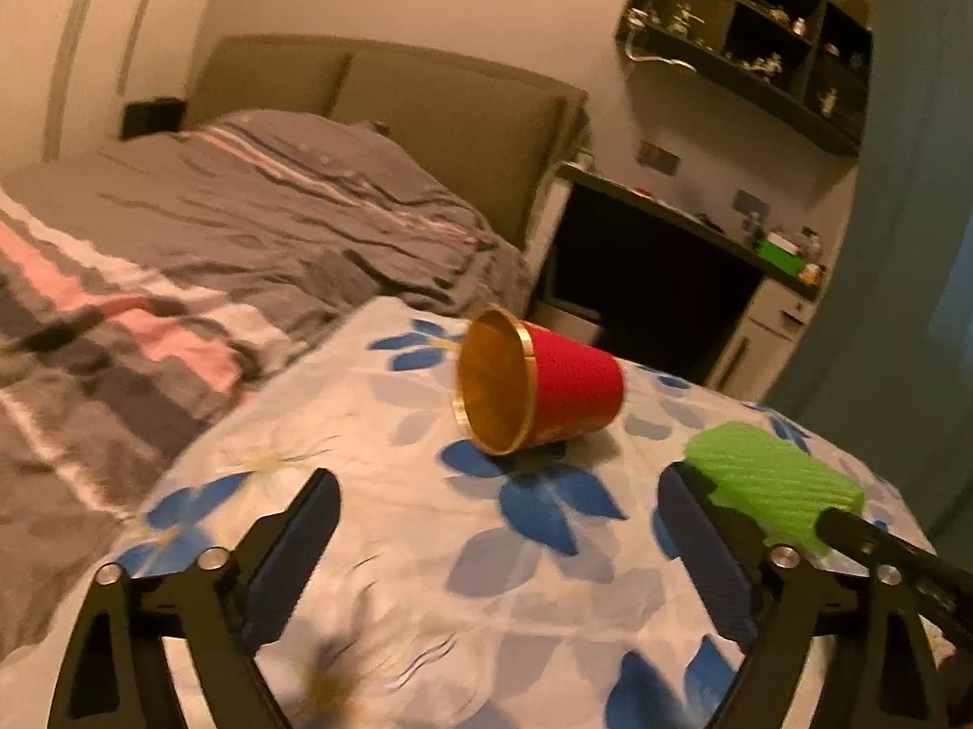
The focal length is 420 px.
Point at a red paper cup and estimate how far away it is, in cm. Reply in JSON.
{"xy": [560, 388], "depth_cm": 20.4}
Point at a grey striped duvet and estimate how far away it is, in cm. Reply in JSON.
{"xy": [192, 250], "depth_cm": 55.7}
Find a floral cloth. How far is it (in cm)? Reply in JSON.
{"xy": [435, 582], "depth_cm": 14.5}
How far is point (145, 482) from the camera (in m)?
0.234
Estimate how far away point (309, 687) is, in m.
0.094
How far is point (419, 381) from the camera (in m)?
0.261
